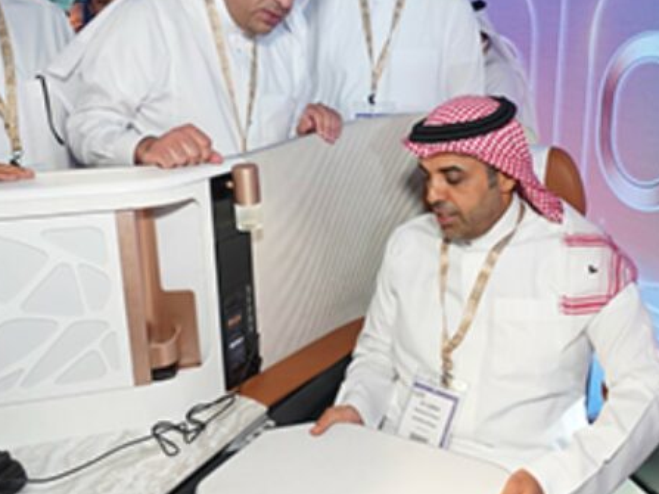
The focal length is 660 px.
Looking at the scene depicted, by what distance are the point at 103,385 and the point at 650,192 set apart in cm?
187

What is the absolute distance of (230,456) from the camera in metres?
1.11

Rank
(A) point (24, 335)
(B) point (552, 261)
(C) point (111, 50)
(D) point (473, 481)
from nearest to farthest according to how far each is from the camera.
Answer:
(D) point (473, 481), (A) point (24, 335), (B) point (552, 261), (C) point (111, 50)

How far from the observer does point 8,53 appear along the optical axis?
1945 millimetres

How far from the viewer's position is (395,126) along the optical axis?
181 cm

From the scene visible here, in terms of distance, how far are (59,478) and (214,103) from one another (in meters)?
1.01

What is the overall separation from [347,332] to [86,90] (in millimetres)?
894

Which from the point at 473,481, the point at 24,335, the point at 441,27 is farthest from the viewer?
the point at 441,27

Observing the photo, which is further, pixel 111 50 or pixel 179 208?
pixel 111 50

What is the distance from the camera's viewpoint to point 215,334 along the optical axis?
4.08 feet

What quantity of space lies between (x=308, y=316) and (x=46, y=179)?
0.65 meters

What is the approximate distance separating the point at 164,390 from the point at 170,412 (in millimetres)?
43

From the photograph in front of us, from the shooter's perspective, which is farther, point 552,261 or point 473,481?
point 552,261

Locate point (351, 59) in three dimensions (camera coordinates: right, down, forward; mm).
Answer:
(89, -651, 2299)

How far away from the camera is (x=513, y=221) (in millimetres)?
1349

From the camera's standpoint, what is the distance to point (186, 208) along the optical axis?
1.17m

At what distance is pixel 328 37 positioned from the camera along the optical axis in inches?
90.4

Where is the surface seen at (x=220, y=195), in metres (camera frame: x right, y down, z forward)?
(-0.19, -0.09, 1.19)

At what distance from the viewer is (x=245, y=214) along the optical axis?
124 cm

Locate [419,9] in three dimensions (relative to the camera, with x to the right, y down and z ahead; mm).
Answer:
(318, -812, 2234)

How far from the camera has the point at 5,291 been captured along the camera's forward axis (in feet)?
3.50

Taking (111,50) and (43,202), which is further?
(111,50)

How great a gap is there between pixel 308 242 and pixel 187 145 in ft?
1.20
